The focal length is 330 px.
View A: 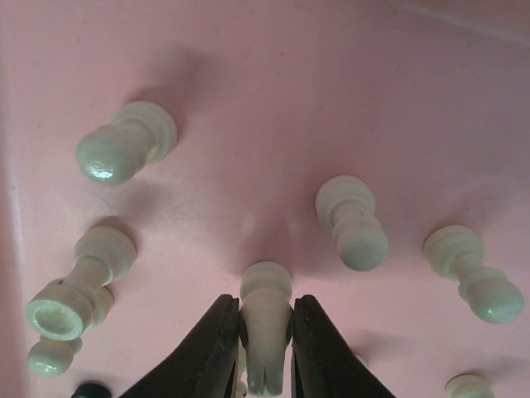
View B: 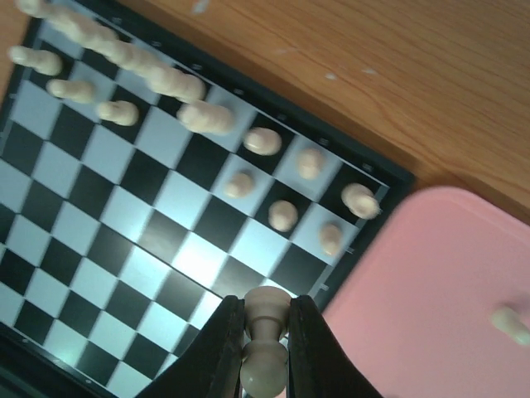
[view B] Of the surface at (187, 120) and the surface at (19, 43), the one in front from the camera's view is the surface at (187, 120).
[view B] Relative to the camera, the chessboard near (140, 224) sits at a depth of 23.4 centimeters.
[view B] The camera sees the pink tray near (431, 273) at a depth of 22.2 centimeters.
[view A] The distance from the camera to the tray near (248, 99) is 8.2 centimeters.
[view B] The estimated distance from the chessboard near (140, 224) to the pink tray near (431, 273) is 20.7 centimeters.
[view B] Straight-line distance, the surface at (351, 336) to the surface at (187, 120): 19.0 centimeters.
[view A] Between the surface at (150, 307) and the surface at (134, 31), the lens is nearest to the surface at (134, 31).
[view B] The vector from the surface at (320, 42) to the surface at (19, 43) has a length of 22.4 centimeters.
